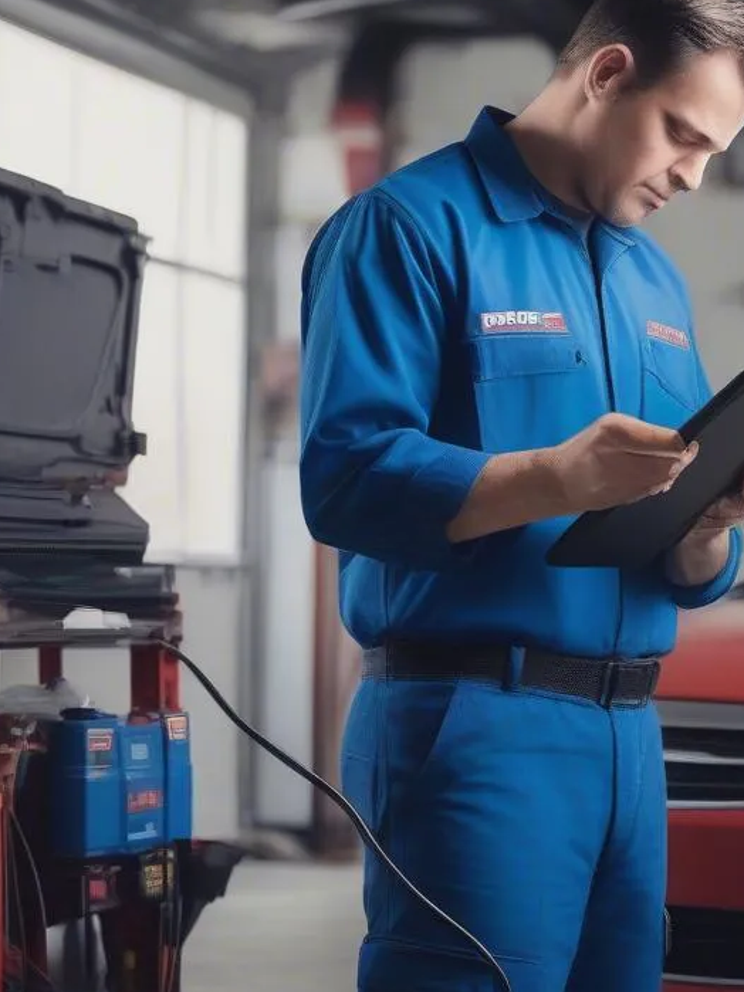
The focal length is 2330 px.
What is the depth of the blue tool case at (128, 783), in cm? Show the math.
Edges: (89, 708), (89, 860)
Real size ≈ 27.9 cm
Size in the image = 860 - 708 = 152 px
Distance from the camera = focal length × real size / size in the image = 2330 × 27.9 / 152 = 427.7 cm
